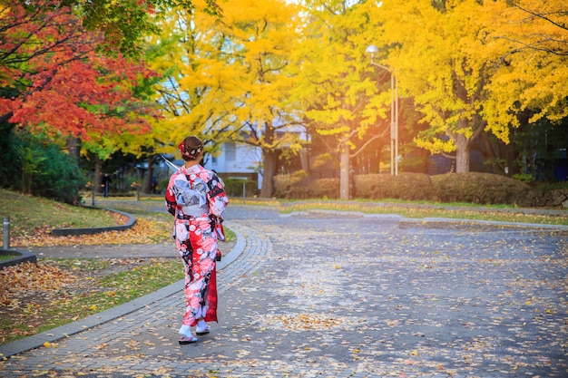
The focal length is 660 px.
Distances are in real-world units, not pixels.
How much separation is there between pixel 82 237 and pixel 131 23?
23.1ft

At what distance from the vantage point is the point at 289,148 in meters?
42.4

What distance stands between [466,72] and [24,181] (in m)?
18.3

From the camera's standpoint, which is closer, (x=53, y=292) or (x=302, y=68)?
(x=53, y=292)

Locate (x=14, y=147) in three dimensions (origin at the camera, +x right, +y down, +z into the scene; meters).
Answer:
(-8.66, -1.34, 21.16)

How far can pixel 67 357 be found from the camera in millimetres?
5590

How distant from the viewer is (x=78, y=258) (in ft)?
40.3

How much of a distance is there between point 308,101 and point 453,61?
915cm

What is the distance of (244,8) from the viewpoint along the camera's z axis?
35.2 metres

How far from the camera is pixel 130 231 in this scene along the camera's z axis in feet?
58.7

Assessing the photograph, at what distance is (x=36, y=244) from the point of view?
14.4m

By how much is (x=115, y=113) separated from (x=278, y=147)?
688 inches

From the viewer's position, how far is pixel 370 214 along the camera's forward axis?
2473cm

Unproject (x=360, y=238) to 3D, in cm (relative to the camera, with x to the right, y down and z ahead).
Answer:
(192, 125, 1655)

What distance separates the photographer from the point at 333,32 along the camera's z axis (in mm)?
33031

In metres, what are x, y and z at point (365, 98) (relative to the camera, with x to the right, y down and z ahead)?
(4.13, -4.62, 33.53)

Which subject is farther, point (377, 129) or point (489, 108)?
point (377, 129)

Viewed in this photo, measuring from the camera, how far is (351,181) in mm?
35219

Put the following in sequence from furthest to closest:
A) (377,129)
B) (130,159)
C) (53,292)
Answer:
1. (130,159)
2. (377,129)
3. (53,292)

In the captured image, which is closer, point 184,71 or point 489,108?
point 489,108

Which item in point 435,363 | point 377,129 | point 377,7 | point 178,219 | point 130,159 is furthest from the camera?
point 130,159

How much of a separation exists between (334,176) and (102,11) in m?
35.4

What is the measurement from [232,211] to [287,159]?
58.3 ft
